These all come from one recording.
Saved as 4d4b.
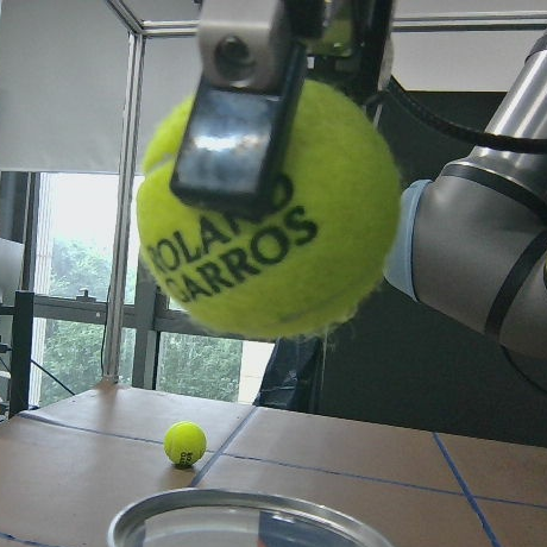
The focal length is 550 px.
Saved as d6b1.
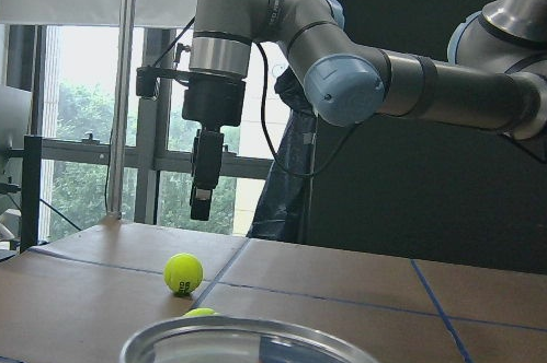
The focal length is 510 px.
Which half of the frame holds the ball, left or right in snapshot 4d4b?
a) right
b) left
b) left
